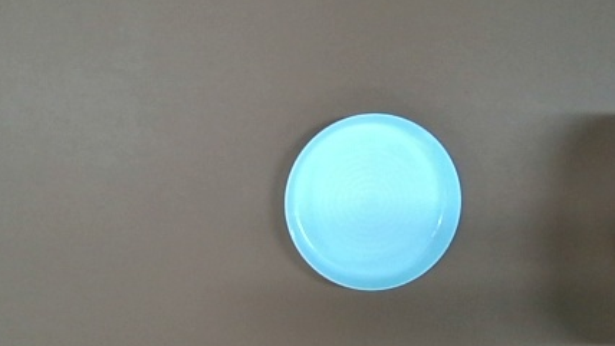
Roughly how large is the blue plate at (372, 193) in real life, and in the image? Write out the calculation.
Physical size ≈ 18.5 cm
Edge pixels: (372, 114), (372, 289)
Apparent size = 289 - 114 = 175 px
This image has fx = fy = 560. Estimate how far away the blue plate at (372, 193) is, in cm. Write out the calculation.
Distance = focal length · physical size / apparent size = 560 · 18.5 / 175 = 59.2 cm
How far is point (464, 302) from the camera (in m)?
0.62
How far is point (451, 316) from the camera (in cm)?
61.7
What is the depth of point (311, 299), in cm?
60.8
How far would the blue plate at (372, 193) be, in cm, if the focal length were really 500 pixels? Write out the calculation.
Distance = focal length · physical size / apparent size = 500 · 18.5 / 175 = 52.9 cm
